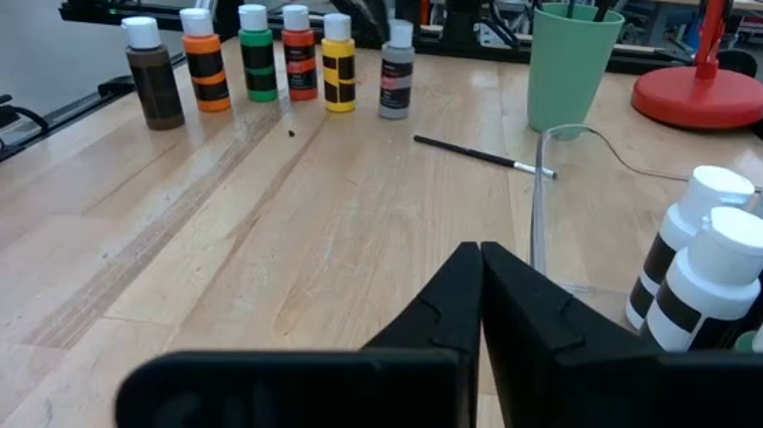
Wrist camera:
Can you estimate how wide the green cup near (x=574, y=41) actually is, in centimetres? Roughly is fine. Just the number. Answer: 7
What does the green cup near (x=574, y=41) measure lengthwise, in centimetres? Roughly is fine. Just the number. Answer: 12
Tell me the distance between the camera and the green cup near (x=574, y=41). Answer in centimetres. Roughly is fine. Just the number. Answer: 42
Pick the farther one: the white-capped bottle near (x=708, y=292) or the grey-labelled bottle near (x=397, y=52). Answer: grey-labelled bottle
